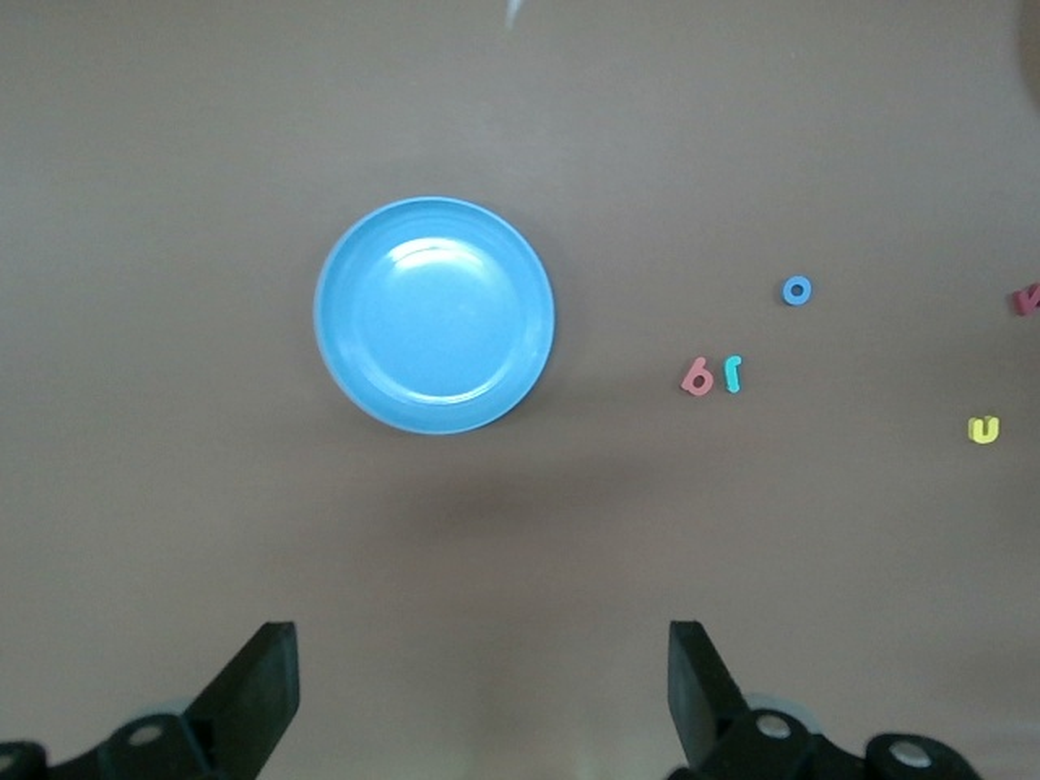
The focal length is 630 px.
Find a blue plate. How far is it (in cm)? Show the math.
Pixel: (434, 317)
Edge pixels: (314, 315), (553, 315)
Apparent span = 553 - 314 = 239 px
Real span ≈ 19.7 cm
Depth = focal length * real span / apparent span = 630 * 19.7 / 239 = 51.9 cm
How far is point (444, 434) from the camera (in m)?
0.546
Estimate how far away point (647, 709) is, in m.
0.634
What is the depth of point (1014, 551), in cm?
61.0
